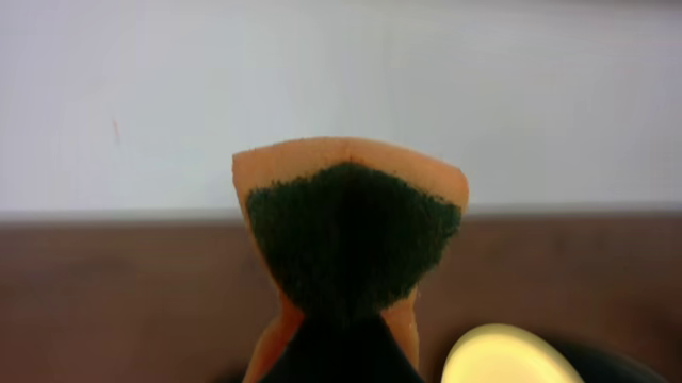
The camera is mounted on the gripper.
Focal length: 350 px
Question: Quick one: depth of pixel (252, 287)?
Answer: About 49.0 centimetres.

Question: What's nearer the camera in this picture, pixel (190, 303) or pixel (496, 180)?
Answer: Pixel (190, 303).

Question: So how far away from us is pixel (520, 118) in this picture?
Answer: About 52.6 centimetres.

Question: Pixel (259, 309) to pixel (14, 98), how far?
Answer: About 40.9 centimetres.

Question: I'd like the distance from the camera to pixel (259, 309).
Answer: About 46.6 centimetres.

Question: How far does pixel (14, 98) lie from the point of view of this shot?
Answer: About 43.0 centimetres.

